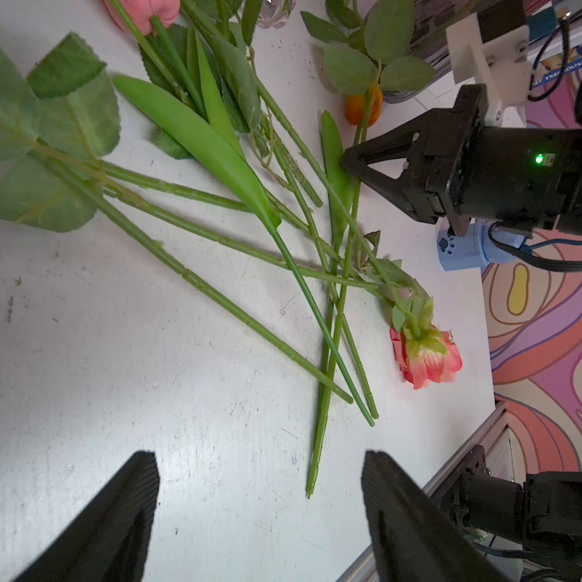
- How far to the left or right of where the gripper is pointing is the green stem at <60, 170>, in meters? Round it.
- 0.07 meters left
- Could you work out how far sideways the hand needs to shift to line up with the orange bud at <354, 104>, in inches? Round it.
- 4 inches right
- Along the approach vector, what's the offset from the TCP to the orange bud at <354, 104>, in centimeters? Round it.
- approximately 31 centimeters
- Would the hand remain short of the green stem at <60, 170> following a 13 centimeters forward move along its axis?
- no
